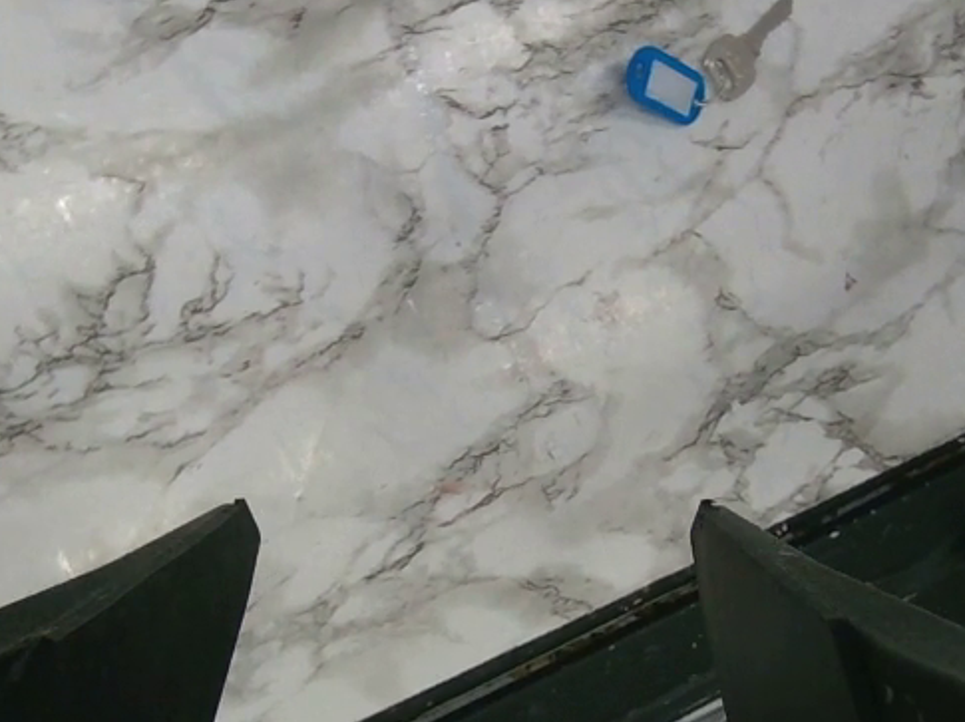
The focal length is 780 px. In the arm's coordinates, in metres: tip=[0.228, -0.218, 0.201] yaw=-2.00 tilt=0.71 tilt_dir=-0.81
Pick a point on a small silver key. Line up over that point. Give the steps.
Small silver key: pixel (731, 56)
Going straight down, the gripper lands at: (351, 376)
Offset right in the picture: about 0.167 m
Offset up in the picture: about 0.133 m
Picture right, in the arm's axes = (cos(yaw), sin(yaw)) = (cos(-2.00), sin(-2.00)) = (-0.416, -0.909)
Picture up, in the arm's axes = (-sin(yaw), cos(yaw)) = (0.909, -0.416)
Move = offset right * picture right + offset up * picture up = 0.167 * (-0.416, -0.909) + 0.133 * (0.909, -0.416) = (0.051, -0.207) m
New position = tip + move = (0.228, -0.218) + (0.051, -0.207) = (0.279, -0.425) m
Length of the move = sqrt(0.051^2 + (-0.207)^2) = 0.213 m
Lined up to begin with (within 0.02 m)? 0.213 >= 0.02, so no
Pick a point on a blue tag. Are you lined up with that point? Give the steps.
Blue tag: pixel (665, 86)
Going straight down, the gripper lands at: (351, 376)
Offset right in the picture: about 0.132 m
Offset up in the picture: about 0.118 m
Picture right, in the arm's axes = (cos(yaw), sin(yaw)) = (cos(-2.00), sin(-2.00)) = (-0.416, -0.909)
Picture up, in the arm's axes = (-sin(yaw), cos(yaw)) = (0.909, -0.416)
Move = offset right * picture right + offset up * picture up = 0.132 * (-0.416, -0.909) + 0.118 * (0.909, -0.416) = (0.052, -0.169) m
New position = tip + move = (0.228, -0.218) + (0.052, -0.169) = (0.280, -0.387) m
Length of the move = sqrt(0.052^2 + (-0.169)^2) = 0.177 m
Lined up (within 0.02 m)? 0.177 >= 0.02, so no
